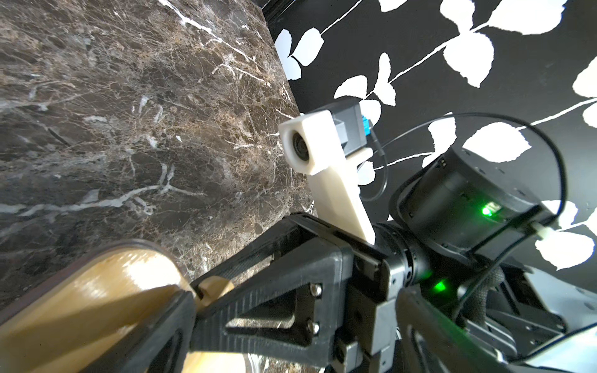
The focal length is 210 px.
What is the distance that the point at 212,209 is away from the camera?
0.260 metres

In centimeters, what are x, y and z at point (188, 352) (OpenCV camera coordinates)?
(-4.6, 7.1, 9.3)

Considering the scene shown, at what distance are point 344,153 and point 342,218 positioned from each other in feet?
0.135

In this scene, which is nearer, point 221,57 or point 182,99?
point 182,99

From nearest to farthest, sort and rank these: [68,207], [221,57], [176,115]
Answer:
[68,207] < [176,115] < [221,57]

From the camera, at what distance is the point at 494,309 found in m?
0.165

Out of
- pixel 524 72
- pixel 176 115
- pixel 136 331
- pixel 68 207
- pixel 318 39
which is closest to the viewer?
pixel 136 331

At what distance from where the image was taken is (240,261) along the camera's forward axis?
0.127 meters

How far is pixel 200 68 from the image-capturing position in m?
0.313

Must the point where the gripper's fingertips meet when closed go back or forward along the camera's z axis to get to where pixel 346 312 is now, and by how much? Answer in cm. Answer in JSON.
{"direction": "forward", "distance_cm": 3.0}

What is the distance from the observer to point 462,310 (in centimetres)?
15.2

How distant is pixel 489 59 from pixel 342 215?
53.0 cm

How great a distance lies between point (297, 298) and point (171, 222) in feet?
0.520

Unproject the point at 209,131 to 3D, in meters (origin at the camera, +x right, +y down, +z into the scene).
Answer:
(-0.117, -0.065, 0.292)

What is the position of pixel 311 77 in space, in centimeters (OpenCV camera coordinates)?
(5.2, -28.1, 60.9)

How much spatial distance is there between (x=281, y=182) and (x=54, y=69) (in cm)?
29.7

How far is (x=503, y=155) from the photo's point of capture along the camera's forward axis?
0.451 m

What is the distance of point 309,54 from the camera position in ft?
1.956

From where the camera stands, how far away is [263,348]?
4.23 inches

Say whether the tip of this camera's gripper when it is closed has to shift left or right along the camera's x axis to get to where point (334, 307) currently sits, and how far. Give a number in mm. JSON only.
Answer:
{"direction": "right", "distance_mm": 24}

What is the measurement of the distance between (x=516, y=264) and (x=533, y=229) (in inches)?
3.65

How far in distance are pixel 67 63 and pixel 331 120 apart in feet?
0.792

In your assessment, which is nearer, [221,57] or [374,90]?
[221,57]

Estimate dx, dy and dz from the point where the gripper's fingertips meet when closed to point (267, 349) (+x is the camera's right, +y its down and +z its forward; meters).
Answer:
(-0.013, 0.031, 0.013)

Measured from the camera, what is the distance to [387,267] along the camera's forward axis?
0.110m

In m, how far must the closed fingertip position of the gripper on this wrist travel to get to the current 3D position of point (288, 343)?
0.037

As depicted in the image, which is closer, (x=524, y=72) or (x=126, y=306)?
(x=126, y=306)
